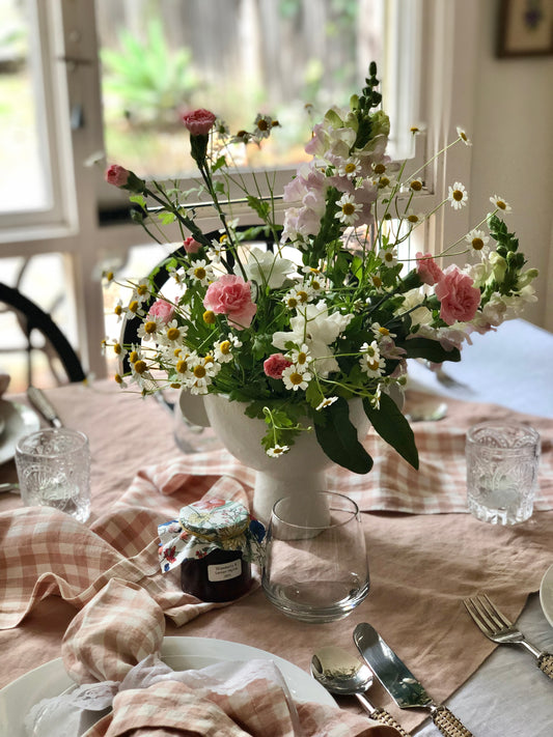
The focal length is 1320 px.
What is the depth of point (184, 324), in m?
1.19
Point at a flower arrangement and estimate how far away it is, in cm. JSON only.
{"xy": [314, 284], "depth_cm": 112.4}
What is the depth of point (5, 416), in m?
1.52
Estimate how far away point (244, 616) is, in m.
1.17
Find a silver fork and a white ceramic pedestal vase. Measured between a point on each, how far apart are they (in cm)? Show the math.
Silver fork: at (503, 629), depth ≈ 114.2 cm
White ceramic pedestal vase: at (255, 457), depth ≈ 122.2 cm
Difference in the image plane ≈ 26.0 cm
Depth difference = 122.2 − 114.2 = 8.0 cm
Total distance = √(difference in the image plane² + depth difference²) = √(26.0² + 8.0²) = 27.2 cm
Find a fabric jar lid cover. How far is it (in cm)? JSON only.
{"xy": [215, 518], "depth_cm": 118.2}
